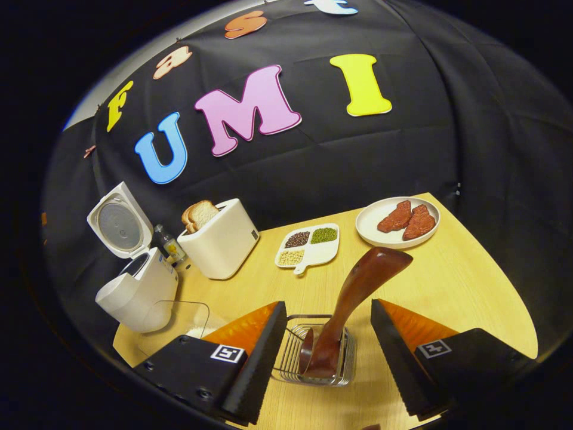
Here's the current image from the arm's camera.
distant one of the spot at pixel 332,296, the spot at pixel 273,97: The spot at pixel 273,97.
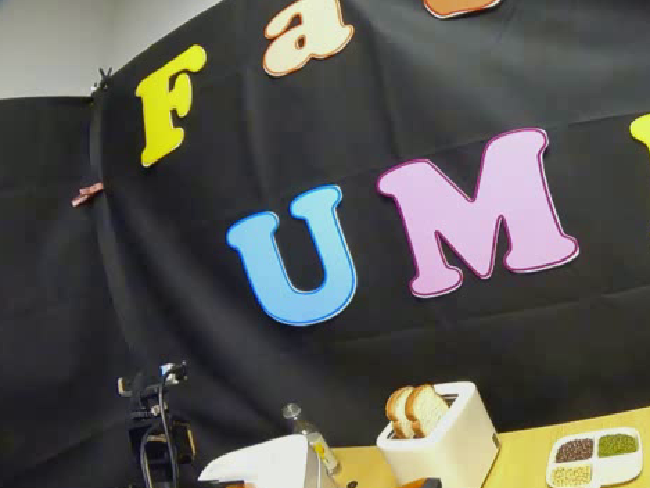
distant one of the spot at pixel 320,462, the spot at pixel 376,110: The spot at pixel 376,110.
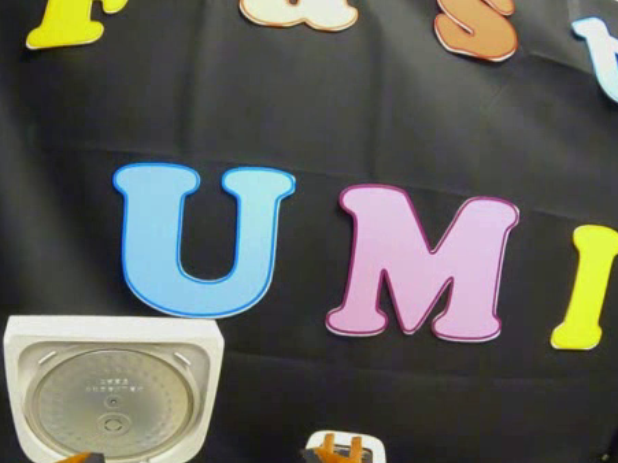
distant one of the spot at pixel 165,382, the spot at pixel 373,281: The spot at pixel 373,281.
